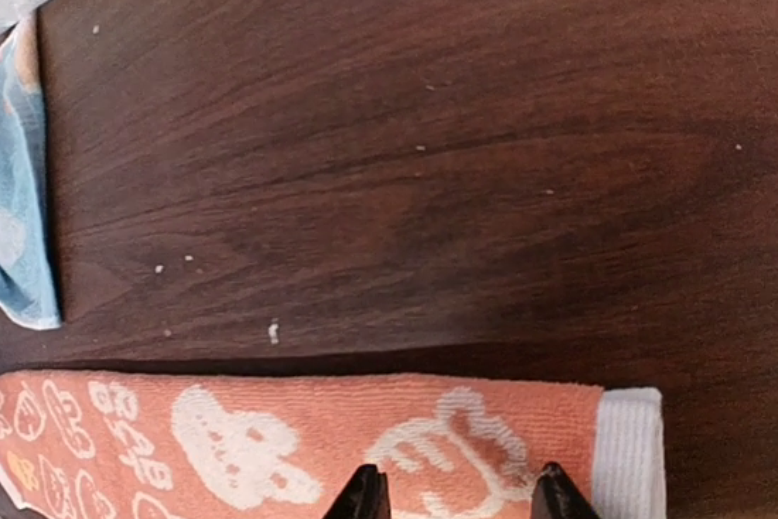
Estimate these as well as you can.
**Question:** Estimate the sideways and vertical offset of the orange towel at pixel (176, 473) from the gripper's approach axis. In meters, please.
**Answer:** 0.116 m left, 0.069 m down.

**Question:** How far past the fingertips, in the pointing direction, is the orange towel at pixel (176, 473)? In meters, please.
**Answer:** 0.042 m.

